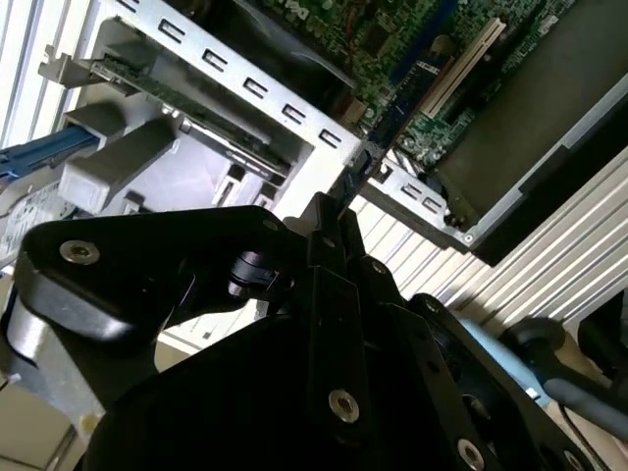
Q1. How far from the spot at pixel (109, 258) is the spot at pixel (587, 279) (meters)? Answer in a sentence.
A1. Between the spot at pixel (587, 279) and the spot at pixel (109, 258), the distance is 0.517 m.

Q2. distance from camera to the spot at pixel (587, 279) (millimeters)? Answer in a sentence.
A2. From where the picture was taken, the spot at pixel (587, 279) is about 445 mm away.

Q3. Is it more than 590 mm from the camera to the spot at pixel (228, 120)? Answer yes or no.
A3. no

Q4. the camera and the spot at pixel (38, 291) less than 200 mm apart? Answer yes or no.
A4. yes

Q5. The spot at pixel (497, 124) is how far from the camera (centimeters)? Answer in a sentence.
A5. The estimated depth of the spot at pixel (497, 124) from the camera is 31.2 cm.

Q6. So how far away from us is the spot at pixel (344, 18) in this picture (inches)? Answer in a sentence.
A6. The distance between the lens and the spot at pixel (344, 18) is 12.2 in.

